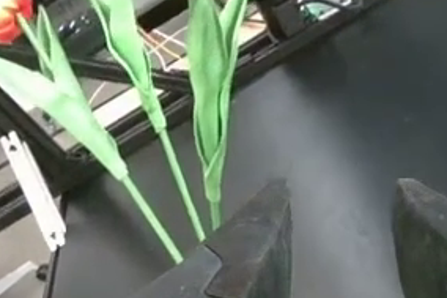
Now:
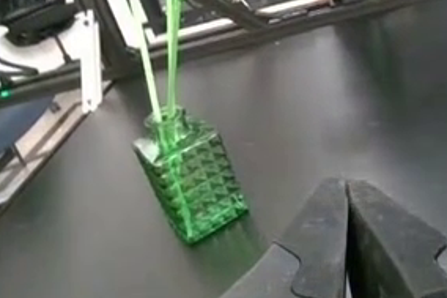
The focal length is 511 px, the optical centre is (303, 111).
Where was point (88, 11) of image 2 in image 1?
[10, 134]
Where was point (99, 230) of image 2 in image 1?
out of view
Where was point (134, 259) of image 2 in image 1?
out of view
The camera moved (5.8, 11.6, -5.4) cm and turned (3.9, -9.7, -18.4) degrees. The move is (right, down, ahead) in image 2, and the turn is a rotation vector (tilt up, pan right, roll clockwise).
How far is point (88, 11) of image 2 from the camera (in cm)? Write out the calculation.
Match in image 1: (10, 134)
Lens distortion: small
Corrected for the turn = (10, 134) rotated by (-3.9, 9.7, 18.4) degrees = (116, 92)
Parallax in y = 92 - 11 = 81 px
Pixels from centre = 92 - 111 = -19 px
Depth = (focal length * move down - pixels from centre * move ahead) / parallax = (511 * 11.6 - (-19) * (-5.4)) / 81 = (5927.6 - 102.6) / 81 = 5825 / 81 = 71.9 cm
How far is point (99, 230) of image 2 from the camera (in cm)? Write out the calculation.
Match in image 1: out of view, so can't triangulate
Depth by eye ~ 41.4 cm
